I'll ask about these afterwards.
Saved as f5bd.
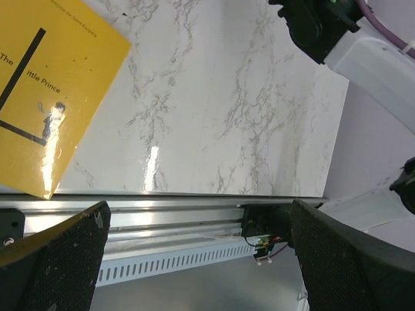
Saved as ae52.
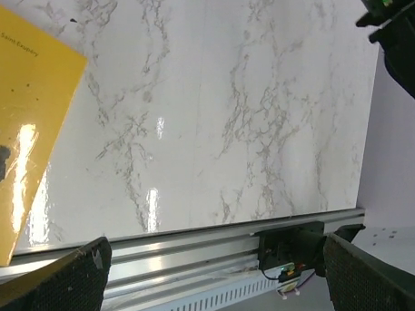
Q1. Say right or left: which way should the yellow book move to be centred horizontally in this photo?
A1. right

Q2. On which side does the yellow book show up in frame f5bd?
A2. left

